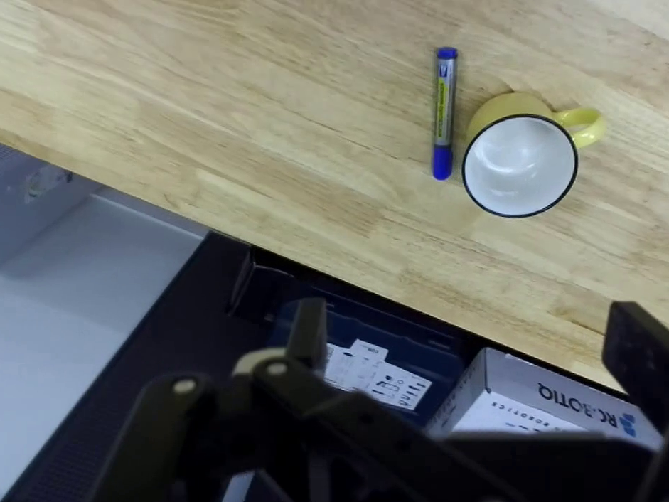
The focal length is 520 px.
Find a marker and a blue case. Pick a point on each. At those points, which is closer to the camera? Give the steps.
Marker: at (443, 107), depth ~ 49.2 cm
Blue case: at (439, 370), depth ~ 113.1 cm
Comparison: 49.2 < 113.1
Answer: marker
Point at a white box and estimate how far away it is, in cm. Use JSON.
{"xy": [553, 398], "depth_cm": 103.3}
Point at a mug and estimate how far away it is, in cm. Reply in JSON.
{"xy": [520, 167], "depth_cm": 49.0}
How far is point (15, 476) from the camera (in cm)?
83.4
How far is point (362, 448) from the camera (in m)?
0.08
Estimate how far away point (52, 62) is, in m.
0.54
